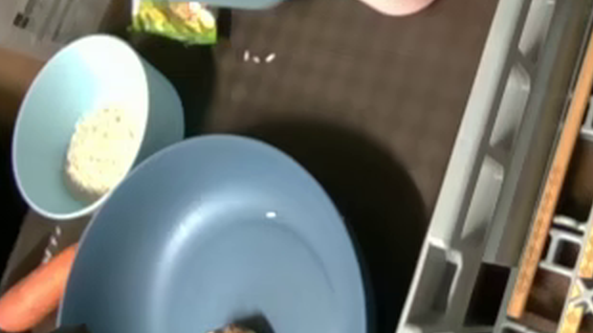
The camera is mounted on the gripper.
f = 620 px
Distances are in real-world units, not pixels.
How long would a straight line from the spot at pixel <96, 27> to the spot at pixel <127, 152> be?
Around 12.5 cm.
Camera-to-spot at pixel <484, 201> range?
Around 24.4 cm.
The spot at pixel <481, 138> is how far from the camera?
Around 22.2 cm.
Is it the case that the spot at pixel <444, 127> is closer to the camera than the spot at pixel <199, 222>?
Yes.
